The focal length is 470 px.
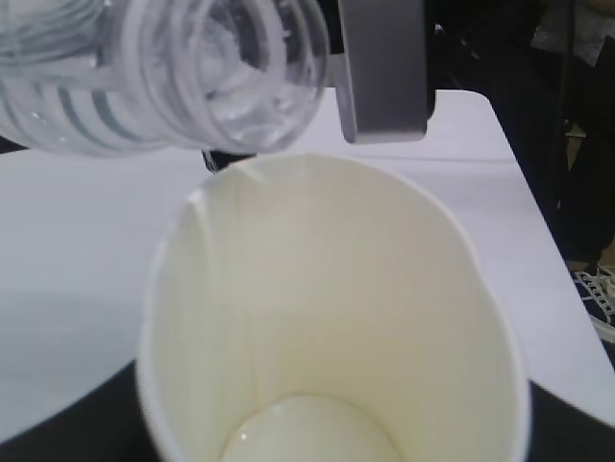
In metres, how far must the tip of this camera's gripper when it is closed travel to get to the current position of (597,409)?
0.19

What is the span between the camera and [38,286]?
0.985 feet

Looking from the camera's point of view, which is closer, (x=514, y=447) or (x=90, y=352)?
(x=514, y=447)

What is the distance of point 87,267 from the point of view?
313mm

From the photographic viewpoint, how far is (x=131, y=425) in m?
0.07

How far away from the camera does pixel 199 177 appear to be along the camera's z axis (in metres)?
0.40

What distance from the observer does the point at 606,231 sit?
1.26 meters

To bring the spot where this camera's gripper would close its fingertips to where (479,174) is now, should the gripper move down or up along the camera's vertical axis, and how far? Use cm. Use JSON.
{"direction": "up", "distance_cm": 6.7}

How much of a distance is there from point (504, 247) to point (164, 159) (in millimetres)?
292

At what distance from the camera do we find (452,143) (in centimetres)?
45.2

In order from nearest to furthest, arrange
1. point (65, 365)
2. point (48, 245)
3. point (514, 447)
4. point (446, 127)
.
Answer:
point (514, 447), point (65, 365), point (48, 245), point (446, 127)

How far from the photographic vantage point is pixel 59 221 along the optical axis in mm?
353

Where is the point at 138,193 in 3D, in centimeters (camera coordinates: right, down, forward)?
(-13.6, -1.7, 38.2)

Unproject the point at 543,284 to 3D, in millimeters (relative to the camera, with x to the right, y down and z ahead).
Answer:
(151, 44, 304)

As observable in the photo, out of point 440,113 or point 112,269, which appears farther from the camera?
point 440,113

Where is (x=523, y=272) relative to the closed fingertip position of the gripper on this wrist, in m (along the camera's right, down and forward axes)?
(0.140, 0.006, 0.192)

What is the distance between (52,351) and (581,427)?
264 mm

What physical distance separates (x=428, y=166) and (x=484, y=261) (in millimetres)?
124

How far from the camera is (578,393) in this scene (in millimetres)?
242

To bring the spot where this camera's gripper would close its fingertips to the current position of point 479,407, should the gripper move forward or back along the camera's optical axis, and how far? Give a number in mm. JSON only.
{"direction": "back", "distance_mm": 46}

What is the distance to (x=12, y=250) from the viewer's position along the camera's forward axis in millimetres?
328

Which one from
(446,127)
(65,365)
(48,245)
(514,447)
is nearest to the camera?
(514,447)

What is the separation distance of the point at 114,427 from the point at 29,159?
433 mm

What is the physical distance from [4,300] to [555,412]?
312 millimetres

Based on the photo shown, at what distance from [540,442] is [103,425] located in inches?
2.42

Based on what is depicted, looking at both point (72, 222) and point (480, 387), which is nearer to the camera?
point (480, 387)

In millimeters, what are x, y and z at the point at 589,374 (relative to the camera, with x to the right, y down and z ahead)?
(148, 84, 251)
